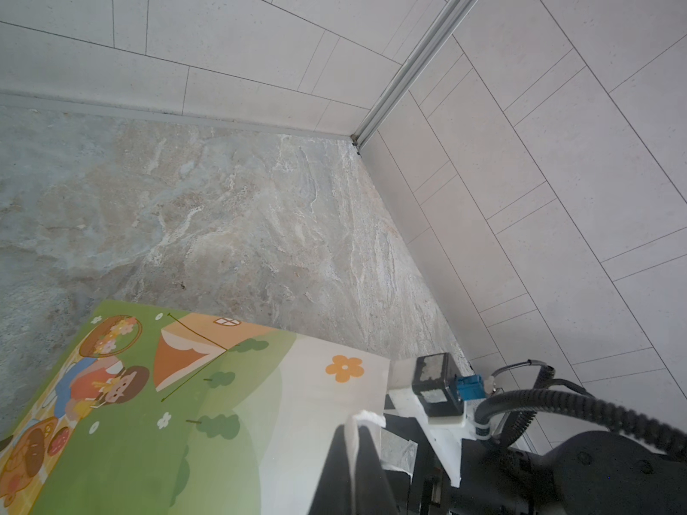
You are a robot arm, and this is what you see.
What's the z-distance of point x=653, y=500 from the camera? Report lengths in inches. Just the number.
5.6

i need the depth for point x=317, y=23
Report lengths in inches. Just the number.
19.5

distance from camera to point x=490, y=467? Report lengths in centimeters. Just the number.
21.5

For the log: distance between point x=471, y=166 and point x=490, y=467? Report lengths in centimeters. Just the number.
55.4

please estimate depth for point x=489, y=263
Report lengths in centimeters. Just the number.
63.6

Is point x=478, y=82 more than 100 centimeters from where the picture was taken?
no

